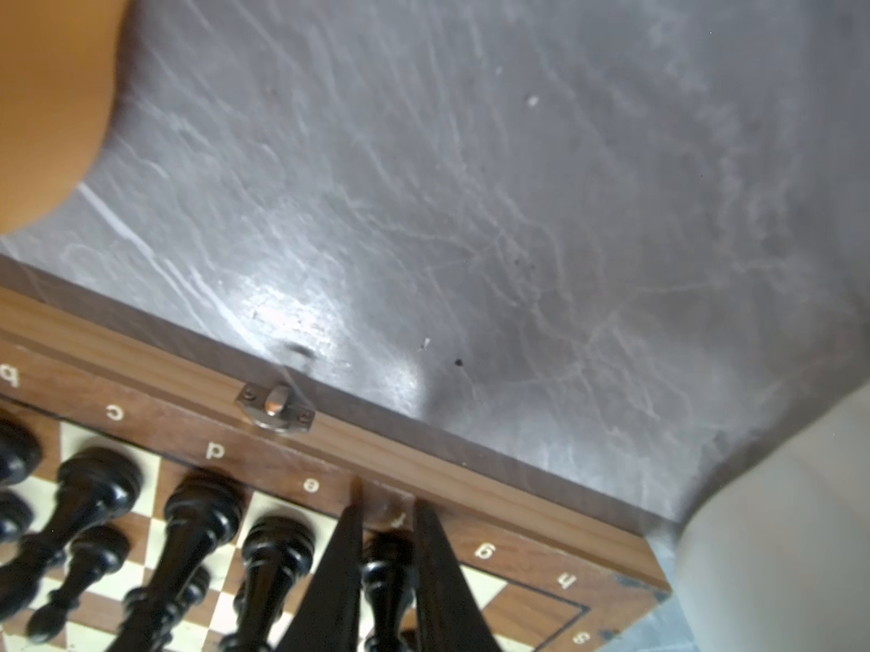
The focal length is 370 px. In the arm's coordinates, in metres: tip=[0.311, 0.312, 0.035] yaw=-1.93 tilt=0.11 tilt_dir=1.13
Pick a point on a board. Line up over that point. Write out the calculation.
Board: pixel (557, 596)
Spot straight below the gripper: (384, 512)
Offset right in the image ≈ 0.050 m
Offset up in the image ≈ -0.029 m
Image right, in the arm's axes = (cos(yaw), sin(yaw)) = (cos(-1.93), sin(-1.93)) = (-0.352, -0.936)
Image up, in the arm's axes = (-sin(yaw), cos(yaw)) = (0.936, -0.352)
Move = offset right · image right + offset up · image up = 0.050 · (-0.352, -0.936) + (-0.029) · (0.936, -0.352) = (-0.045, -0.037) m
New position = tip + move = (0.311, 0.312) + (-0.045, -0.037) = (0.266, 0.275) m
Distance to move = √((-0.045)² + (-0.037)²) = 0.058 m
Lined up before moving (within 0.02 m)? 0.058 ≥ 0.02, so no
